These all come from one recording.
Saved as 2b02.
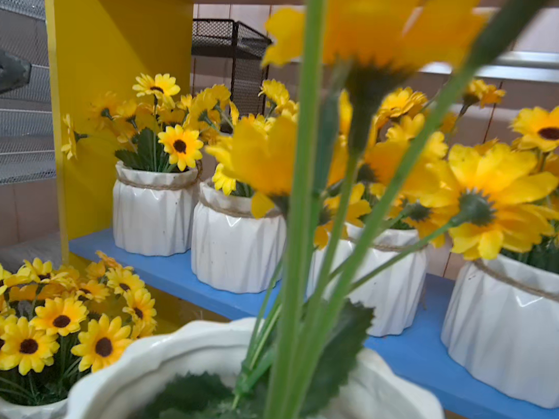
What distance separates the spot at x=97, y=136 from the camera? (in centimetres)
Approx. 35.9 centimeters.

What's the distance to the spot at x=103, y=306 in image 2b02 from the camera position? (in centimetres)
Approx. 28.0 centimeters.

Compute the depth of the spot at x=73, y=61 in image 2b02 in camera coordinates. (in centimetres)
Approx. 33.1 centimeters.

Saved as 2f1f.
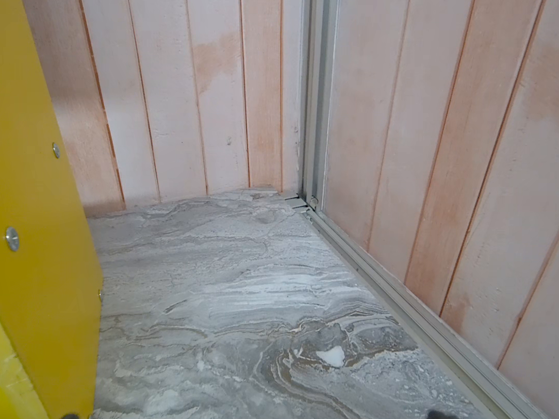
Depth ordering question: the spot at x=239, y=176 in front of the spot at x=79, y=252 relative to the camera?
No.

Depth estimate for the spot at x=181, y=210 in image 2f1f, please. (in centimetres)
Approx. 49.0 centimeters.

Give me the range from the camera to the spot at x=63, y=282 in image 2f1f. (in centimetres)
Approx. 21.8 centimeters.

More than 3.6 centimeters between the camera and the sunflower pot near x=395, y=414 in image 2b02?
Yes.

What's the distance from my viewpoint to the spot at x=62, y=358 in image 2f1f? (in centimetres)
Approx. 18.8 centimeters.

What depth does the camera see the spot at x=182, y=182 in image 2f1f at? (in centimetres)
Approx. 50.0 centimeters.

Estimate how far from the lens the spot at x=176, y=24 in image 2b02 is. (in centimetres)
Approx. 44.1 centimeters.

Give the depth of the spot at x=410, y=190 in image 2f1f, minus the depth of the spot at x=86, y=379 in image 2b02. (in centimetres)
32.0 centimeters.

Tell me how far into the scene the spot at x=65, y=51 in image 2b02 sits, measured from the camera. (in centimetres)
Approx. 32.3 centimeters.

